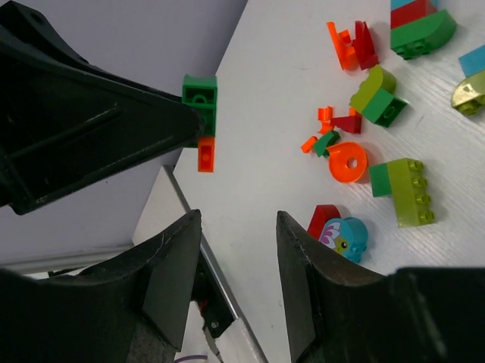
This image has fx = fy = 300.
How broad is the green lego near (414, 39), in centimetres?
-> 3 cm
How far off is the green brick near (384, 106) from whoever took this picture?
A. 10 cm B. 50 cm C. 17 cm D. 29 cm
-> D
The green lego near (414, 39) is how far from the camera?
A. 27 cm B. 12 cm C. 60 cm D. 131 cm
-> A
